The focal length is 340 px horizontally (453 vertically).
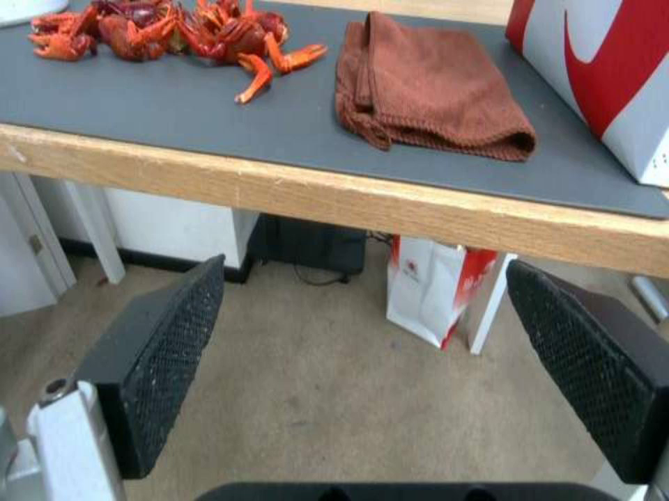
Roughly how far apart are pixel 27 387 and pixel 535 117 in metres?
1.266

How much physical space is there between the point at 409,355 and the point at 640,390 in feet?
3.231

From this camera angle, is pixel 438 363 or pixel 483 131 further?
pixel 438 363

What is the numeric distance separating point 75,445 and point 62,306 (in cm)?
135.4

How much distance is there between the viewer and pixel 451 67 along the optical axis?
0.312 m

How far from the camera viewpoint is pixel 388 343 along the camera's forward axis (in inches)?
40.85

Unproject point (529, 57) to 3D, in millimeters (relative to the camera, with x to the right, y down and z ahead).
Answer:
(211, -160, 368)

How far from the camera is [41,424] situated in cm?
6.2

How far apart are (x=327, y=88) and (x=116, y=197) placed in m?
1.064

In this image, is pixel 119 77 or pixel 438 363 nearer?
pixel 119 77

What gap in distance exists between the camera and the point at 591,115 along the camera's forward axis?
26.3cm

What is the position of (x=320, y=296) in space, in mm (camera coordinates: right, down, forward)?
(-51, 113, 1141)

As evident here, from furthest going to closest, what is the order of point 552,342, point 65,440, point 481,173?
point 481,173, point 552,342, point 65,440

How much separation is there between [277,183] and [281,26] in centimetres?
18.6

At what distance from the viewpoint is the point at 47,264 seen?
1.077 meters

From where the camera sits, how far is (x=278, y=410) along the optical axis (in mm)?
906

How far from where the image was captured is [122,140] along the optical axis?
0.221 m

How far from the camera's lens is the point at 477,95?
0.858 ft

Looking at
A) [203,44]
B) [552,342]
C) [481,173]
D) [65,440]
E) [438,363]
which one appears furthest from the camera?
[438,363]

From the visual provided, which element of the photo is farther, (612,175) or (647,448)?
(612,175)

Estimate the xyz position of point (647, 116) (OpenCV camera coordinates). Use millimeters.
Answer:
(197, -64, 214)

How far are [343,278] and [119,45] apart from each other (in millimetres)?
929

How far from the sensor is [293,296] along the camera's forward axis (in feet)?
3.738
